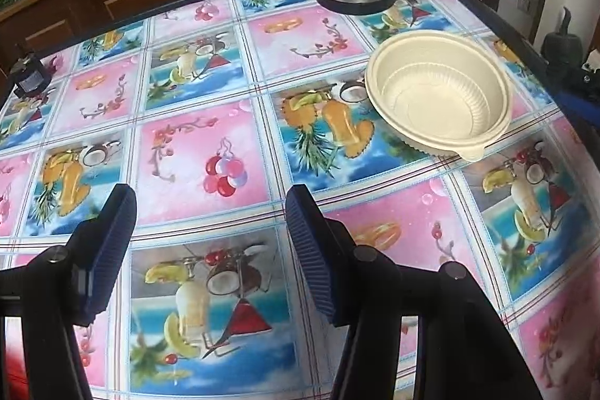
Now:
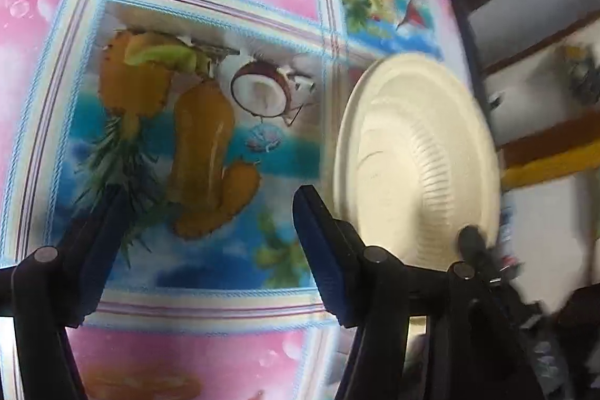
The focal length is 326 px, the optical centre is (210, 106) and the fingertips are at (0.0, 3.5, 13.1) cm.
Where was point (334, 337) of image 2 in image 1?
[461, 177]
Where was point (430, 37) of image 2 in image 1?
[435, 16]
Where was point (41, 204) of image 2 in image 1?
[284, 170]
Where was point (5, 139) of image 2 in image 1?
[256, 156]
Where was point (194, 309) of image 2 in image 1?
[373, 185]
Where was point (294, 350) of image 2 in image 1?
[439, 190]
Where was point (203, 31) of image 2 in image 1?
[317, 84]
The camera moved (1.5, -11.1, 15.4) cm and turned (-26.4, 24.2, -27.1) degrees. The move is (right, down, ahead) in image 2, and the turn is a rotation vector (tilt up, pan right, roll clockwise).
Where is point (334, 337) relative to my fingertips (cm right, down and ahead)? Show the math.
Match in image 1: (461, 177)
Lens distortion: noticeable, but triangulation still works here
Without the rotation = (461, 177) rotated by (26.4, -24.2, 27.1) degrees = (270, 85)
Parallax in y = 85 - 337 = -252 px
Pixels from centre = 85 - 106 = -21 px
Depth = (focal length * move down - pixels from centre * move ahead) / parallax = (326 * (-11.1) - (-21) * 15.4) / (-252) = (-3618.6 - (-323.4)) / (-252) = -3295.2 / (-252) = 13.1 cm
Right of the camera: about 6.6 cm
Down from the camera: about 12.3 cm
Offset = (right, down, depth) - fingertips = (6.6, 12.3, 13.1) - (0.0, 3.5, 13.1) = (6.6, 8.8, 0.0) cm
If I closed now, would that point be between the fingertips? no
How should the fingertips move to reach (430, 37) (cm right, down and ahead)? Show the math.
Match in image 1: (435, 16)
Lens distortion: too large to triangulate
Depth: about 23.4 cm
Right of the camera: about 19.4 cm
Down from the camera: about -6.1 cm
Offset = (right, down, depth) - fingertips = (19.4, -6.1, 23.4) - (0.0, 3.5, 13.1) = (19.4, -9.6, 10.3) cm
If I closed now, would that point be between the fingertips? no
